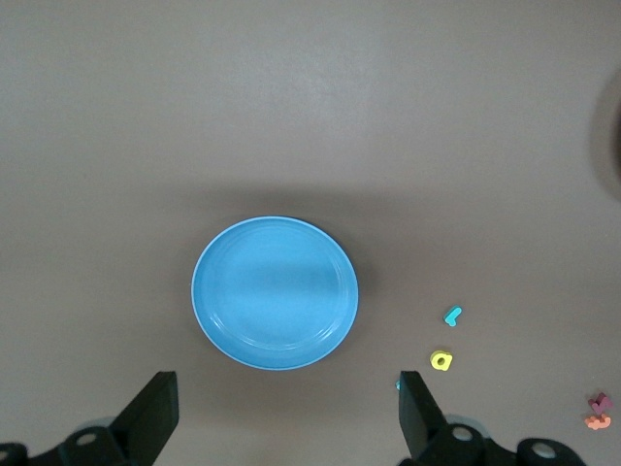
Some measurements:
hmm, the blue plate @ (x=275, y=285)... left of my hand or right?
Left, as far as I can tell.
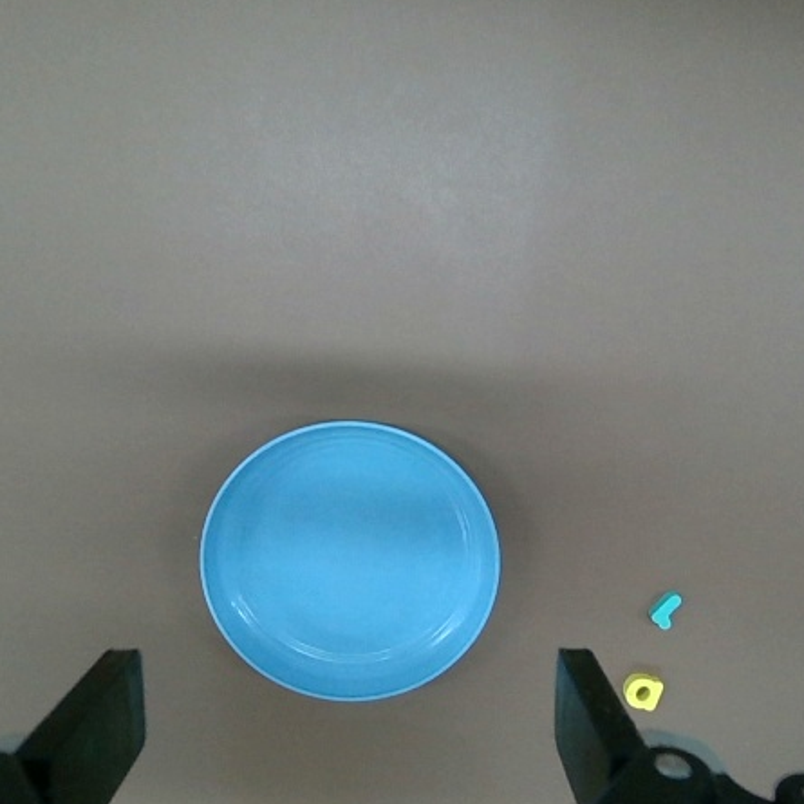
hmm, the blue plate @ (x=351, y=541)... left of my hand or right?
Left, as far as I can tell.
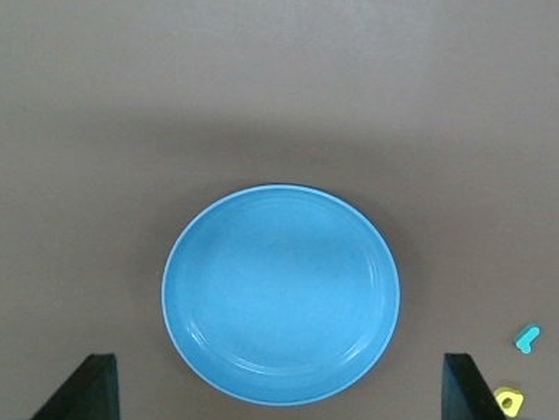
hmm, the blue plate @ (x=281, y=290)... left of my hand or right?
Left, as far as I can tell.
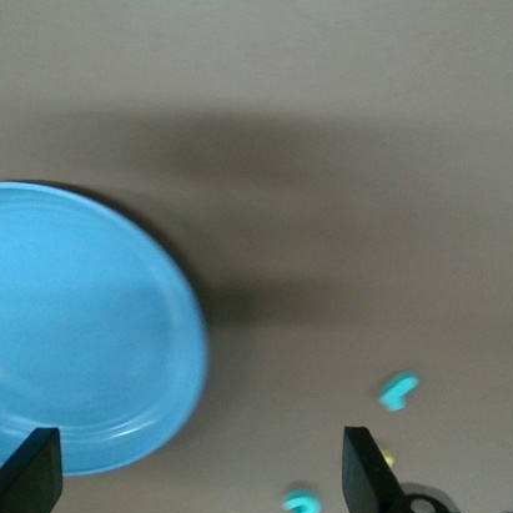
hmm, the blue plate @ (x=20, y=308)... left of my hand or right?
Left, as far as I can tell.
